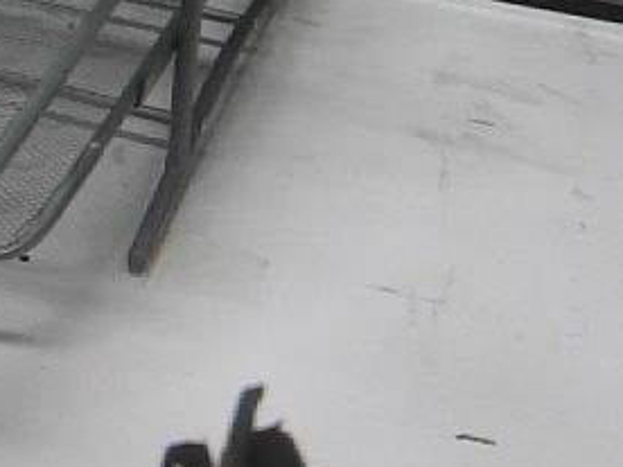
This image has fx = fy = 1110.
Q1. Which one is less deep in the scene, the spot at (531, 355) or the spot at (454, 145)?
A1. the spot at (531, 355)

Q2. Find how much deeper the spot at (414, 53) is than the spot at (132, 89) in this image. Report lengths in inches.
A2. approx. 7.4 in

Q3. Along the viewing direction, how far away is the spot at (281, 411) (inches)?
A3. approx. 16.8 in

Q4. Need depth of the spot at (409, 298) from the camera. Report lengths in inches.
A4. approx. 19.1 in

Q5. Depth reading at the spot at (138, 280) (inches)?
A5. approx. 18.5 in

